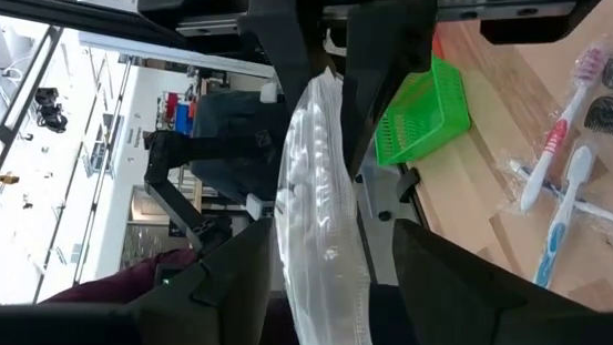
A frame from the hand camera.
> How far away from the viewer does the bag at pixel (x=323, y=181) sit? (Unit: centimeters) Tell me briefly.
Along the camera's viewing axis, the bag at pixel (x=323, y=181) is 11.7cm out.
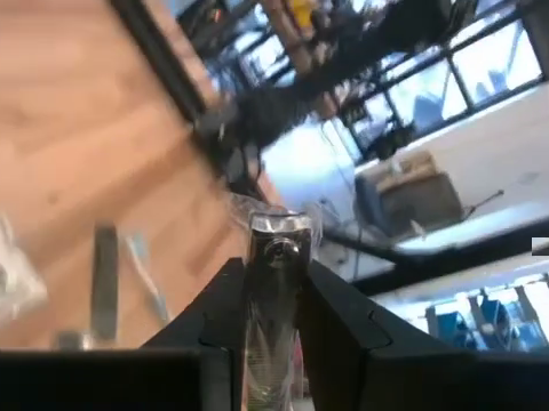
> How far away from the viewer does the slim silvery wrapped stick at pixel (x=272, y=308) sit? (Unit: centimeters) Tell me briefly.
Along the camera's viewing axis, the slim silvery wrapped stick at pixel (x=272, y=308) is 9.2cm out.
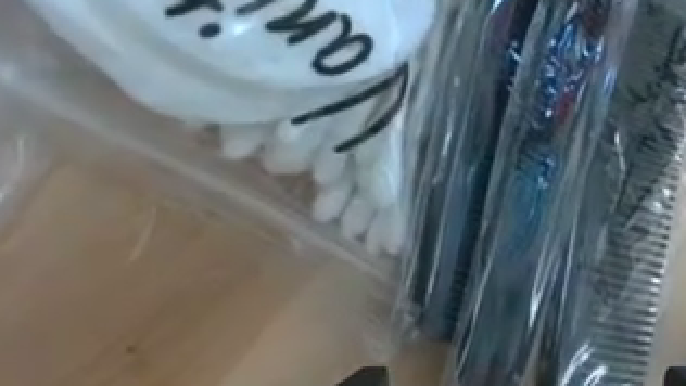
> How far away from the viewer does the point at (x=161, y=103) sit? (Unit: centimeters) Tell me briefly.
Along the camera's viewing axis, the point at (x=161, y=103) is 10.4cm out.
